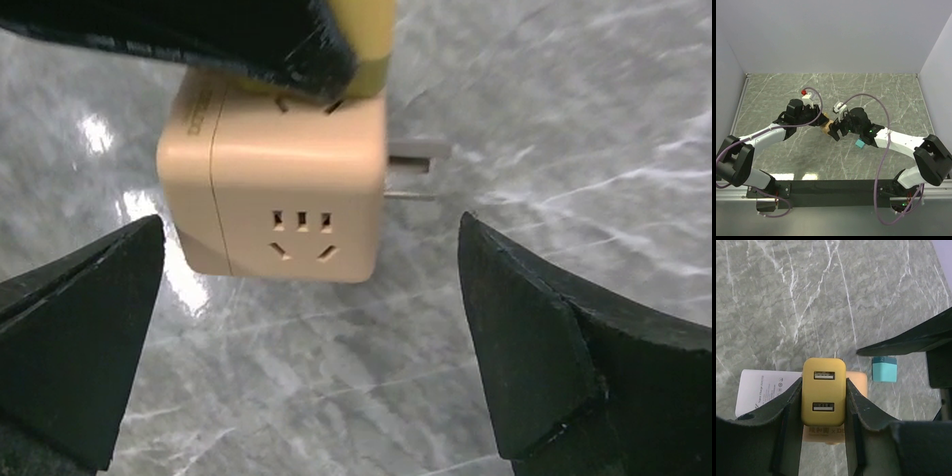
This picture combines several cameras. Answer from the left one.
camera to the beige cube socket located at (282, 187) distance pls
In metres, please.
=> From where the picture was taken, the beige cube socket located at (282, 187) is about 0.131 m away.
Where is the beige cube socket located at (282, 187) left-right relative to the gripper fingers, and how far? In metres, please.
=> The left/right gap between the gripper fingers and the beige cube socket located at (282, 187) measures 0.005 m left.
